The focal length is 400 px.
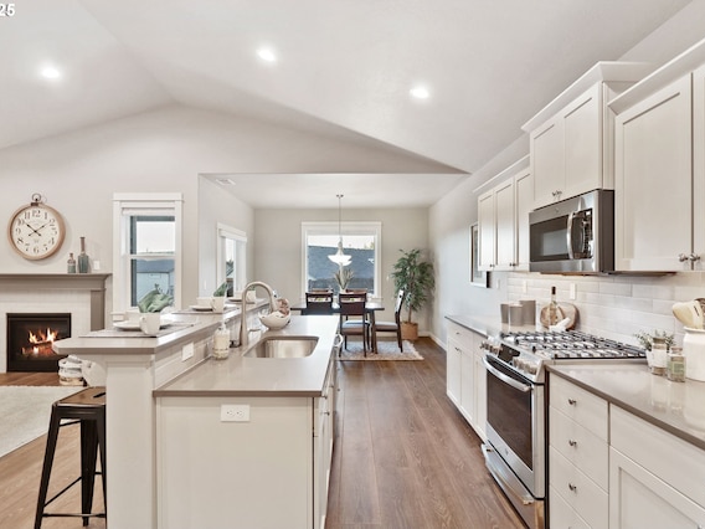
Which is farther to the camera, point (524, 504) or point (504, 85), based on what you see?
point (504, 85)

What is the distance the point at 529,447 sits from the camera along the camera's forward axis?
2.01 m

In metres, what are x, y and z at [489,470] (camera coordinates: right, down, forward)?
(0.89, 1.34, 2.60)

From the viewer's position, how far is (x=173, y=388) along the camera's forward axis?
5.46 ft

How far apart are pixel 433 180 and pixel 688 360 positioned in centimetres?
415

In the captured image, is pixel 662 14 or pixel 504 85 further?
pixel 504 85

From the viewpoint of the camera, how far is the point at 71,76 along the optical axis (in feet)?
13.2

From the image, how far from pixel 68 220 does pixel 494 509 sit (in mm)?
5558

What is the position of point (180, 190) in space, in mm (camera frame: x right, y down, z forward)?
(-2137, -918, 4994)

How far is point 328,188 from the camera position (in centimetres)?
603

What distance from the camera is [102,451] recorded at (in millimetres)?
1787

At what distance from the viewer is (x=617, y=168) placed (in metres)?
1.84

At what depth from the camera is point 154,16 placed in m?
3.16

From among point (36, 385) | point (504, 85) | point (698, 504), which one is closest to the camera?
point (698, 504)

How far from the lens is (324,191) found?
6.32 metres

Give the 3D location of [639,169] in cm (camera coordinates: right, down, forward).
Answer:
(123, -41, 171)

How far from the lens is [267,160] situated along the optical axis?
5.05 m

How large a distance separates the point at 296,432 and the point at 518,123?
298cm

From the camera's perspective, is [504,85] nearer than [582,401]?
No

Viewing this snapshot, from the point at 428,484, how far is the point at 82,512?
1901 mm

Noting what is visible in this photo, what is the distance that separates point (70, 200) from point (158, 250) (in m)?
1.25

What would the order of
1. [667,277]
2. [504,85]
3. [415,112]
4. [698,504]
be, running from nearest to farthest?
1. [698,504]
2. [667,277]
3. [504,85]
4. [415,112]

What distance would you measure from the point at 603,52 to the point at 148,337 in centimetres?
282
